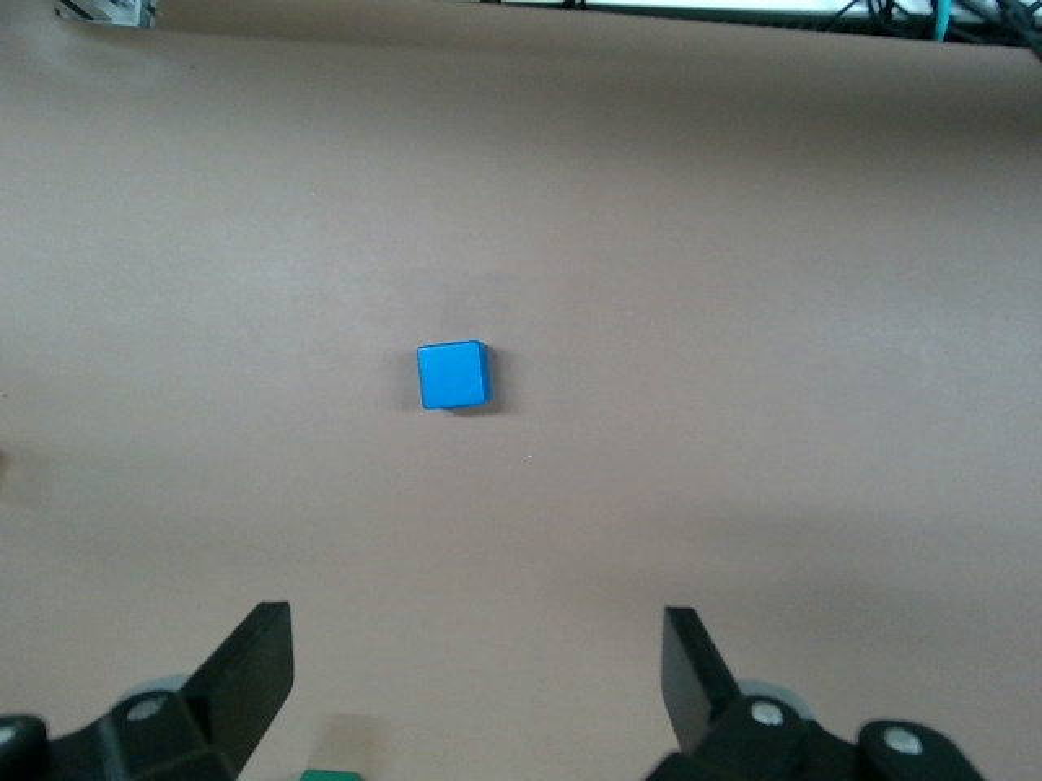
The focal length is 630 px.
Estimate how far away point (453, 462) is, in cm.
53.9
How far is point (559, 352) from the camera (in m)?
0.531
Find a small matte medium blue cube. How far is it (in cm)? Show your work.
Pixel: (453, 370)
Endpoints: (420, 378), (488, 371)
Size in the image = √((488 - 420)² + (378 - 371)²) = 68 px
Physical size ≈ 5.3 cm
Distance from the camera = focal length · physical size / size in the image = 630 · 5.3 / 68 = 49.1 cm
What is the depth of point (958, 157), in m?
0.508
